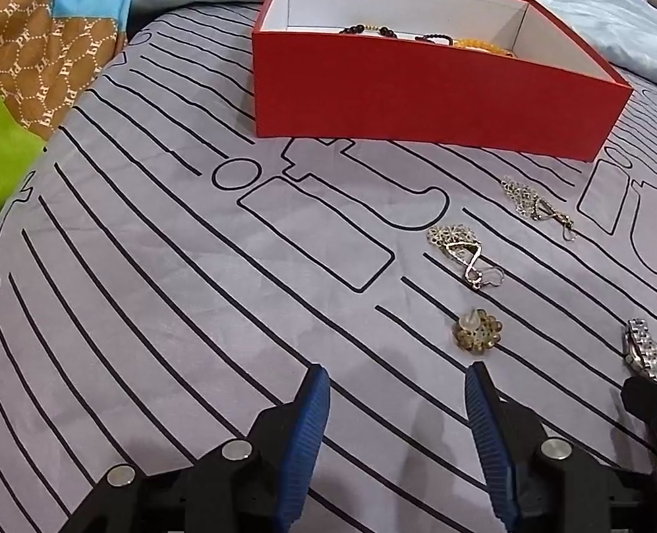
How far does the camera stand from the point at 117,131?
22.4 centimetres

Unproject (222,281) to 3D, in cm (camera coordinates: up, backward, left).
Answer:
(-0.6, -16.8, 4.5)

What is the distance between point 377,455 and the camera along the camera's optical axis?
0.132 m

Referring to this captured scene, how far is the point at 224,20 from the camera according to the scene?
33.1 centimetres

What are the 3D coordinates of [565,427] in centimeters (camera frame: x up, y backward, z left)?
(-6.7, -13.6, -9.5)

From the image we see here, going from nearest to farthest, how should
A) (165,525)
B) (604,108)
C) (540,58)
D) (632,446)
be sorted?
(165,525)
(632,446)
(604,108)
(540,58)

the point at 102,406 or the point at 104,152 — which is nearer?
the point at 102,406

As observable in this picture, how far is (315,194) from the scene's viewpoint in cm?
20.0

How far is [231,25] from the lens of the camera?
12.67 inches

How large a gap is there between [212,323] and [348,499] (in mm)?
84

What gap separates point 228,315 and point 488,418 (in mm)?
108

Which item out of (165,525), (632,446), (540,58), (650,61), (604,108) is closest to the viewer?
(165,525)

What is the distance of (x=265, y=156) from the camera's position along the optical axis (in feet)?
0.707

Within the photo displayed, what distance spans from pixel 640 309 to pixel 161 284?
239 mm

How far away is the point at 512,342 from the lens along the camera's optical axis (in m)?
0.159

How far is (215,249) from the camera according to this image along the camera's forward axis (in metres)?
0.177

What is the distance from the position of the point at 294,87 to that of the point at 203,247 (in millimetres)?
95

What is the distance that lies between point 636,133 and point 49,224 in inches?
17.40

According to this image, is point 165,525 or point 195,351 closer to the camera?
point 165,525

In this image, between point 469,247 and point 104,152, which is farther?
point 104,152

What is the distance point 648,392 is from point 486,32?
34.7 cm

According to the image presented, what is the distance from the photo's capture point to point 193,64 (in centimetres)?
27.6

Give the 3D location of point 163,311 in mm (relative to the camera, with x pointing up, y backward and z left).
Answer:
(-18, -159, 69)
